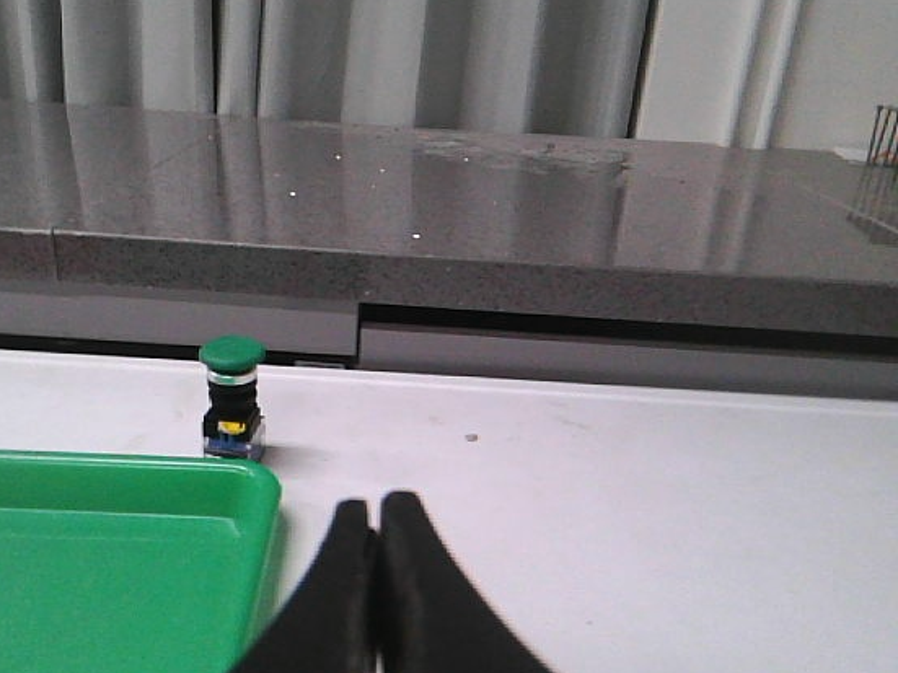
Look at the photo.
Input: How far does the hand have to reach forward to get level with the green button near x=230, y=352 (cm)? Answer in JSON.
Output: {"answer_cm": 34.0}
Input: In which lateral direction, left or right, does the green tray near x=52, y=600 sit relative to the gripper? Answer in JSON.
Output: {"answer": "left"}
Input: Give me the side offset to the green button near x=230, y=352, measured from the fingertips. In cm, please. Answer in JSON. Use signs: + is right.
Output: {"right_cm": -8.5}
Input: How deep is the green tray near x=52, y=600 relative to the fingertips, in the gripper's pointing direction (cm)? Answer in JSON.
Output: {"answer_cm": 22.3}
